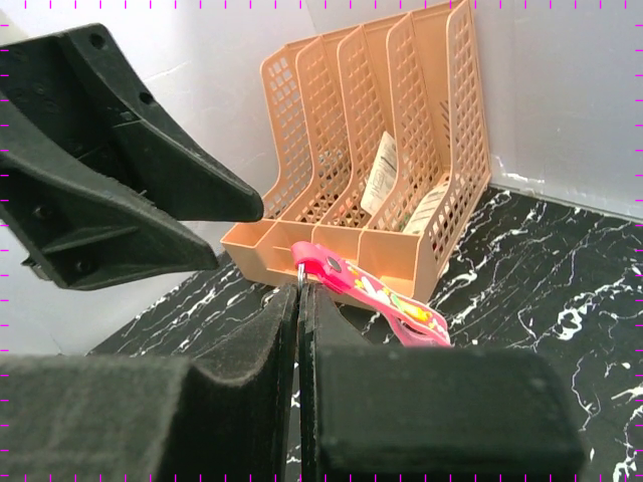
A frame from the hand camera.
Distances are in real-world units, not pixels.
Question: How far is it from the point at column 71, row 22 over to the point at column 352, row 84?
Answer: 41.8 cm

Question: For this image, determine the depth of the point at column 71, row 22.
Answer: 56.8 cm

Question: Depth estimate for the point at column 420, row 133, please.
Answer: 62.0 cm

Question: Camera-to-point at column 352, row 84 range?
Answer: 59.7 cm

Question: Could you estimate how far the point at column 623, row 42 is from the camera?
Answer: 41.7 cm

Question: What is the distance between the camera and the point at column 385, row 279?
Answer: 55.8 cm

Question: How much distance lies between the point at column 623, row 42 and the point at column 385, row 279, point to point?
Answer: 37.9 cm

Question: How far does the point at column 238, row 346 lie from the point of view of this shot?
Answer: 8.3 cm

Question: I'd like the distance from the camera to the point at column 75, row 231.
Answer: 17.8 cm

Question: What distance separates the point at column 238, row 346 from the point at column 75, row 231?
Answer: 13.6 cm

